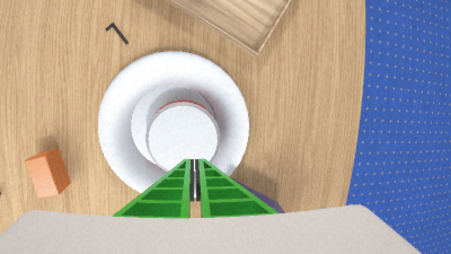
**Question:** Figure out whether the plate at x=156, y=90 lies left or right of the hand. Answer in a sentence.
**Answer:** Measured against the claw, the plate at x=156, y=90 lies left.

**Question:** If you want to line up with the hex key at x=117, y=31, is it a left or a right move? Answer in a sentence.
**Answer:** In the photo, the hex key at x=117, y=31 is found to the left of the gripper.

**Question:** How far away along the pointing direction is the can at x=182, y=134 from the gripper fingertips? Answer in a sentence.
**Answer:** Along the tool axis, the can at x=182, y=134 sits beyond the tool tip by 16.1 cm.

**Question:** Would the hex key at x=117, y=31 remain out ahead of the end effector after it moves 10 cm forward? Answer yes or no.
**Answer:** Yes

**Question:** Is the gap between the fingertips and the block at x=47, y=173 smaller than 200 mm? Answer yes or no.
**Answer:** No

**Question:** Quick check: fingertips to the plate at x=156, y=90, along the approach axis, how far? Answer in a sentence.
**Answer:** Projected onto the approach axis, the distance from the fingertips to the plate at x=156, y=90 comes to 19.8 cm.

